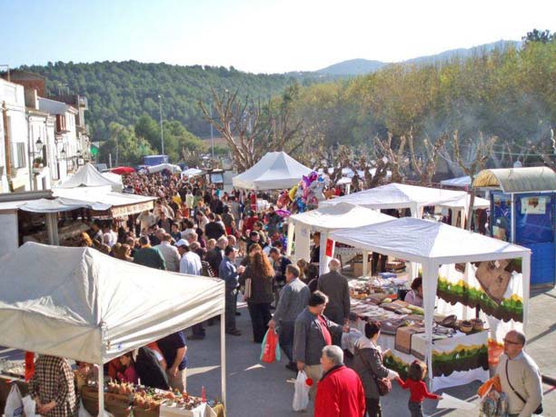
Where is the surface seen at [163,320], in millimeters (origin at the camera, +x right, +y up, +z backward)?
(-1026, -997, -5429)

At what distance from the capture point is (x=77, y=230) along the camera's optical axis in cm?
1662

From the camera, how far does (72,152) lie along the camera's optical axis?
5433 cm

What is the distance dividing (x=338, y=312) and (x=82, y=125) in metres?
63.1

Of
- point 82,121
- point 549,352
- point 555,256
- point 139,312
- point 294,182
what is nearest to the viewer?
point 139,312

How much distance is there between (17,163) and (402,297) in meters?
23.6

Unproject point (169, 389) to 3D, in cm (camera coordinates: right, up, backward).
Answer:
(-111, -185, -623)

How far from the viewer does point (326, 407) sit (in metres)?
4.53

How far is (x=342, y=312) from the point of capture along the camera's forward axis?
8337mm

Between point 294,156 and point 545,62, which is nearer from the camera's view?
point 545,62

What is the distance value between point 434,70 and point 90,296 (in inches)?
1793

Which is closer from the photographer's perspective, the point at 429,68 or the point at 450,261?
the point at 450,261

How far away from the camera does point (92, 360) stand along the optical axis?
186 inches

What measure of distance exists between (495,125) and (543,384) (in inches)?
1365

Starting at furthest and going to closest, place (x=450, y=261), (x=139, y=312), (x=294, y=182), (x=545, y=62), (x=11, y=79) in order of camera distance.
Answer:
(x=11, y=79) > (x=545, y=62) > (x=294, y=182) > (x=450, y=261) > (x=139, y=312)

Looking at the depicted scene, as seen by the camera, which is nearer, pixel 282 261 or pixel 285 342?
pixel 285 342

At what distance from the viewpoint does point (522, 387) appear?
5.11m

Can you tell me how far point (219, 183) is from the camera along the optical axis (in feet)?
116

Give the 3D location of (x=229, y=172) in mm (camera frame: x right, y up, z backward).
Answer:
(-3124, 2335, -39091)

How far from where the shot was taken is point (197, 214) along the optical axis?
1815 cm

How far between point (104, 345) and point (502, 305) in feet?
19.9

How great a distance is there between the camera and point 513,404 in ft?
17.0

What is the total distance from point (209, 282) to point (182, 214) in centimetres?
1273
